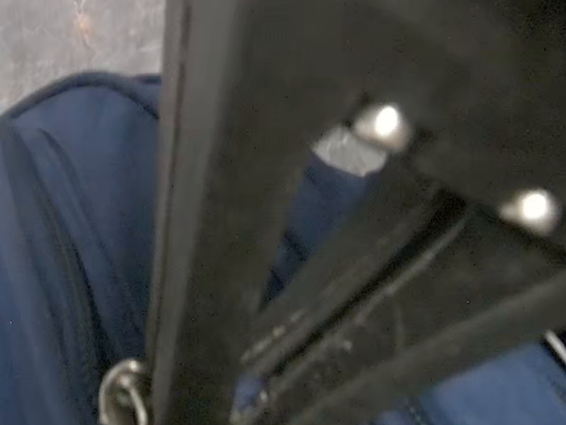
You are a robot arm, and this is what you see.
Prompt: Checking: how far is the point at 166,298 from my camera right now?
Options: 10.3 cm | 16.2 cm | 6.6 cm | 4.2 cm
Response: 6.6 cm

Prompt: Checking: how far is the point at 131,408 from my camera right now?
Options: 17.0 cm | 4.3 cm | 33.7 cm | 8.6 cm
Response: 8.6 cm

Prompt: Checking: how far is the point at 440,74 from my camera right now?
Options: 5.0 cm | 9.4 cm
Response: 5.0 cm

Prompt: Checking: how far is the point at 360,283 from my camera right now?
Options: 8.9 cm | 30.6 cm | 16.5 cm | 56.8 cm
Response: 8.9 cm

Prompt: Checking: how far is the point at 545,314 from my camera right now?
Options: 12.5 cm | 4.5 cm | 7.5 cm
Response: 7.5 cm

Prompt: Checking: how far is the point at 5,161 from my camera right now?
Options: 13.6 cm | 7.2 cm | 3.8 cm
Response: 13.6 cm

